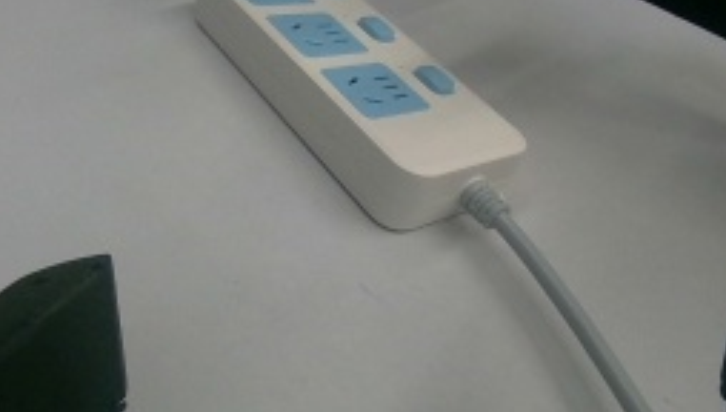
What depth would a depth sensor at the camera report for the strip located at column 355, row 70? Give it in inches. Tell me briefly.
Roughly 10.0 inches from the viewpoint.
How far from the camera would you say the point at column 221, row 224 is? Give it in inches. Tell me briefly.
Roughly 8.4 inches.
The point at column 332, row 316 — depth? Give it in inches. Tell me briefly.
That's 7.7 inches.
